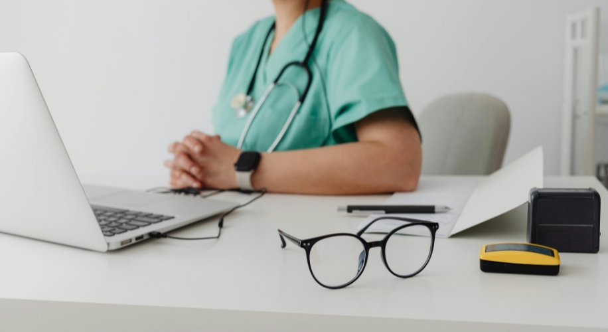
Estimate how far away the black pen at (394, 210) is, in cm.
58.2
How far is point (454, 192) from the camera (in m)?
0.57
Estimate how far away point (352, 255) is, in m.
0.39
